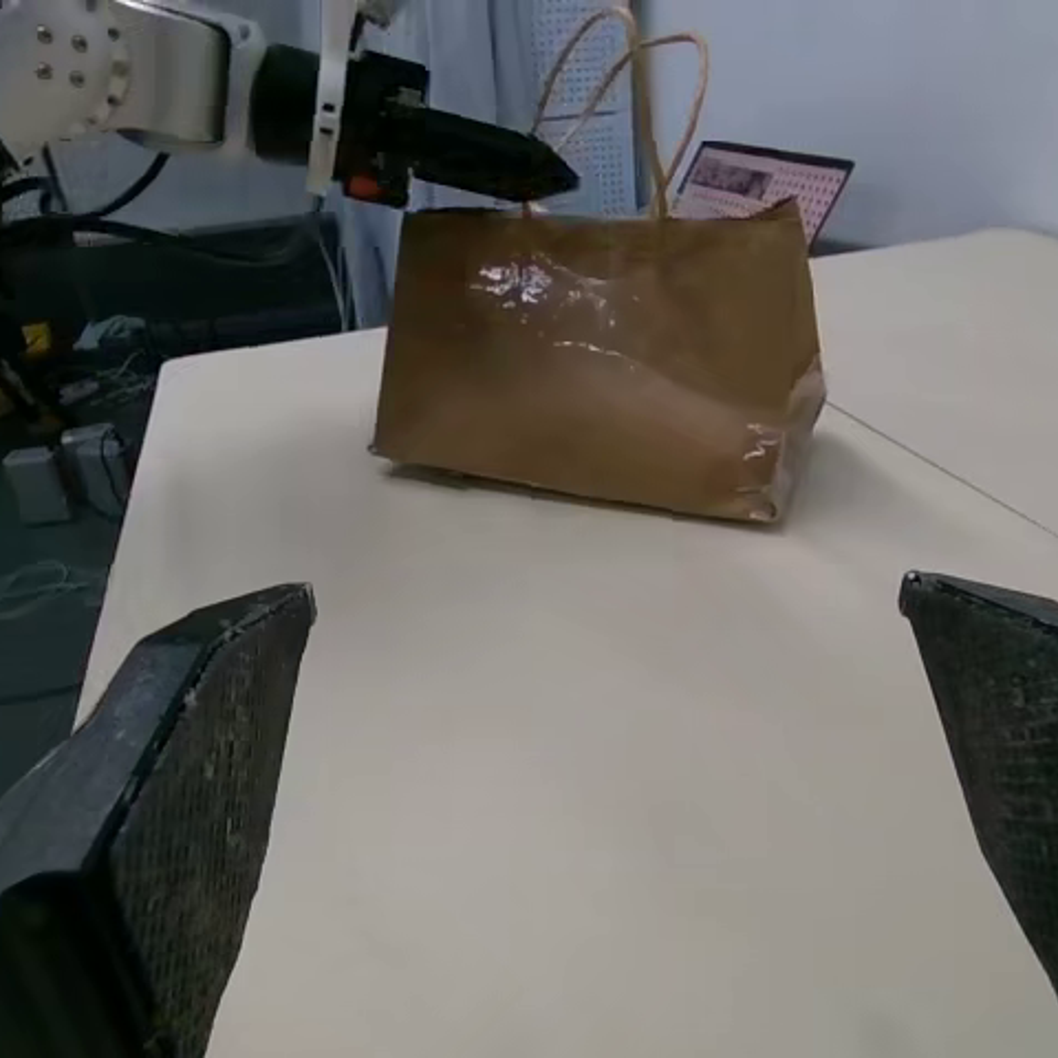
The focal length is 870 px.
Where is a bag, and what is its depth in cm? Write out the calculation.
Location: (631, 362)
Endpoints: (399, 259), (814, 318)
Apparent size = sqrt((814 - 399)^2 + (318 - 259)^2) = 419 px
Actual size: about 19.2 cm
Depth = focal length * actual size / apparent size = 870 * 19.2 / 419 = 39.9 cm
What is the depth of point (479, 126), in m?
0.379
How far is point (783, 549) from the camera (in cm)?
35.1
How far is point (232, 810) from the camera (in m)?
0.076
